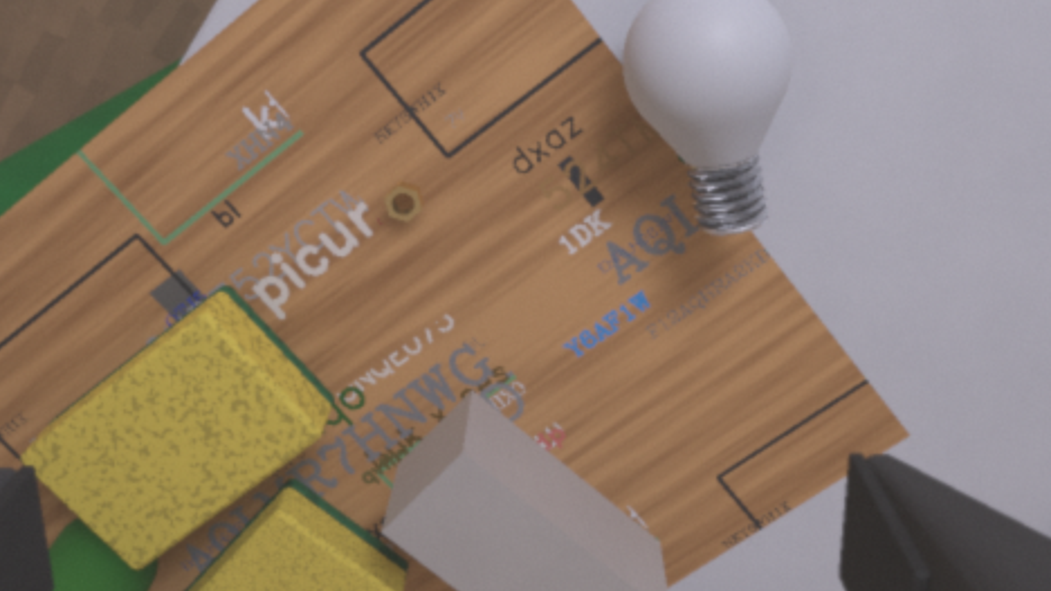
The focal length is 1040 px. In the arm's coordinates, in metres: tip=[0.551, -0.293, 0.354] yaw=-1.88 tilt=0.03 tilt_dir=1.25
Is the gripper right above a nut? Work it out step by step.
Nut: at (398, 210)
Going straight down, the gripper lands at: (515, 73)
Offset right in the image ≈ -0.046 m
Offset up in the image ≈ -0.053 m
Image right, in the arm's axes = (cos(yaw), sin(yaw)) = (cos(-1.88), sin(-1.88)) = (-0.304, -0.953)
Image up, in the arm's axes = (-sin(yaw), cos(yaw)) = (0.953, -0.304)
Move = offset right · image right + offset up · image up = -0.046 · (-0.304, -0.953) + (-0.053) · (0.953, -0.304) = (-0.037, 0.060) m
Goal = tip + move = (0.551, -0.293) + (-0.037, 0.060) = (0.514, -0.233) m
Distance to move = √((-0.037)² + 0.060²) = 0.070 m
Lined up (within 0.02 m)? 0.070 ≥ 0.02, so no
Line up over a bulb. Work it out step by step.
Bulb: at (713, 91)
Going straight down, the gripper lands at: (515, 73)
Offset right in the image ≈ 0.064 m
Offset up in the image ≈ 0.006 m
Image right, in the arm's axes = (cos(yaw), sin(yaw)) = (cos(-1.88), sin(-1.88)) = (-0.304, -0.953)
Image up, in the arm's axes = (-sin(yaw), cos(yaw)) = (0.953, -0.304)
Move = offset right · image right + offset up · image up = 0.064 · (-0.304, -0.953) + 0.006 · (0.953, -0.304) = (-0.014, -0.063) m
Goal = tip + move = (0.551, -0.293) + (-0.014, -0.063) = (0.537, -0.356) m
Distance to move = √((-0.014)² + (-0.063)²) = 0.065 m
Lined up before moving (within 0.02 m)? 0.065 ≥ 0.02, so no
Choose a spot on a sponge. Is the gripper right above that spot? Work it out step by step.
Sponge: at (183, 428)
Going straight down, the gripper lands at: (515, 73)
Offset right in the image ≈ -0.129 m
Offset up in the image ≈ -0.132 m
Image right, in the arm's axes = (cos(yaw), sin(yaw)) = (cos(-1.88), sin(-1.88)) = (-0.304, -0.953)
Image up, in the arm's axes = (-sin(yaw), cos(yaw)) = (0.953, -0.304)
Move = offset right · image right + offset up · image up = -0.129 · (-0.304, -0.953) + (-0.132) · (0.953, -0.304) = (-0.087, 0.163) m
Goal = tip + move = (0.551, -0.293) + (-0.087, 0.163) = (0.464, -0.130) m
Distance to move = √((-0.087)² + 0.163²) = 0.185 m
Lined up (within 0.02 m)? 0.185 ≥ 0.02, so no
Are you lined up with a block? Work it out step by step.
Block: at (528, 542)
Going straight down, the gripper lands at: (515, 73)
Offset right in the image ≈ 0.003 m
Offset up in the image ≈ -0.170 m
Image right, in the arm's axes = (cos(yaw), sin(yaw)) = (cos(-1.88), sin(-1.88)) = (-0.304, -0.953)
Image up, in the arm's axes = (-sin(yaw), cos(yaw)) = (0.953, -0.304)
Move = offset right · image right + offset up · image up = 0.003 · (-0.304, -0.953) + (-0.170) · (0.953, -0.304) = (-0.163, 0.049) m
Goal = tip + move = (0.551, -0.293) + (-0.163, 0.049) = (0.388, -0.244) m
Distance to move = √((-0.163)² + 0.049²) = 0.170 m
Lined up (within 0.02 m)? 0.170 ≥ 0.02, so no
